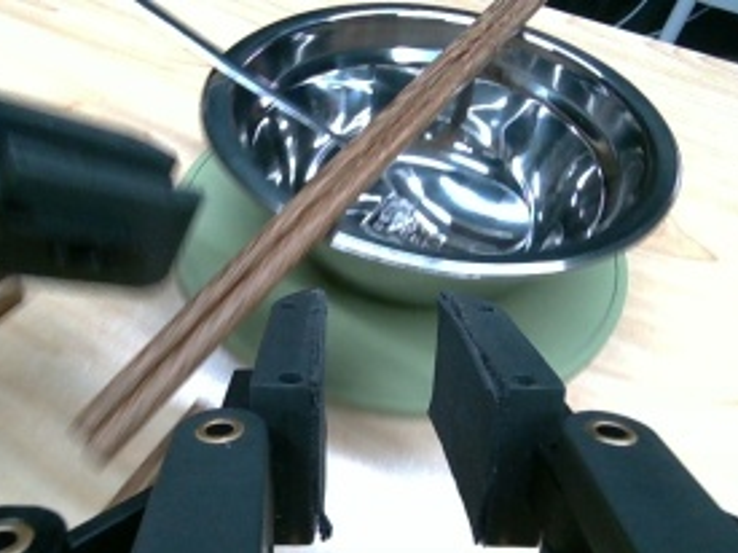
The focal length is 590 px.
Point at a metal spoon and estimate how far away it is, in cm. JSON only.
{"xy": [470, 216], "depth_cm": 20.1}
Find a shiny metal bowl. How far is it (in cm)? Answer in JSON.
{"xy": [570, 127], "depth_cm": 19.7}
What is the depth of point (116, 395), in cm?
9.7
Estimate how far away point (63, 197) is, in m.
0.103
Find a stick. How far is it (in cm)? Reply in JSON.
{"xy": [148, 382], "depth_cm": 9.9}
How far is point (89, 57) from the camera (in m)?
0.275
